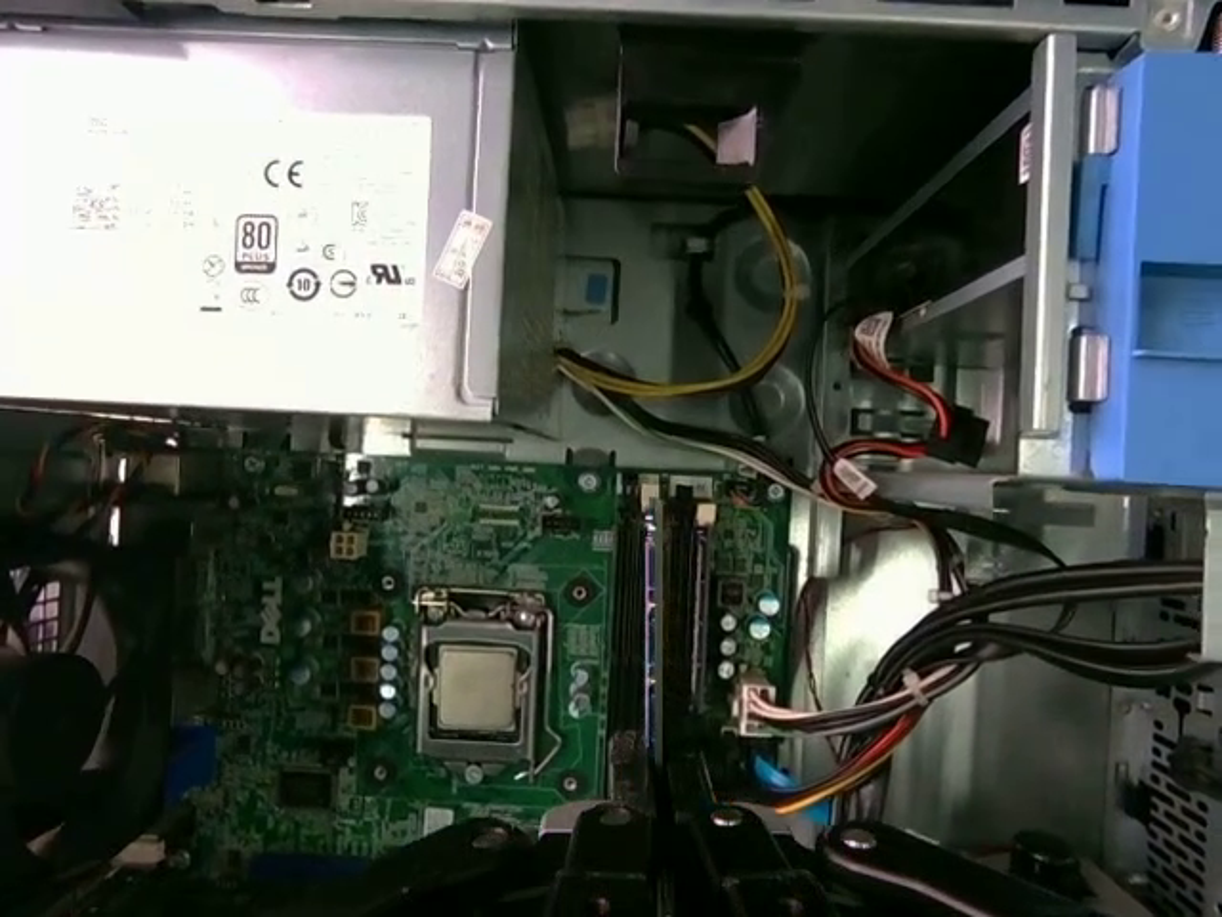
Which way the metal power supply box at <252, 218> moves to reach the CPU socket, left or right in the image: right.
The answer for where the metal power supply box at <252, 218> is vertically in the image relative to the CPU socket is up.
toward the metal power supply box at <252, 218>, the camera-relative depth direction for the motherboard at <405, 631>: closer
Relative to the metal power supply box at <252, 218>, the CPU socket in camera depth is farther.
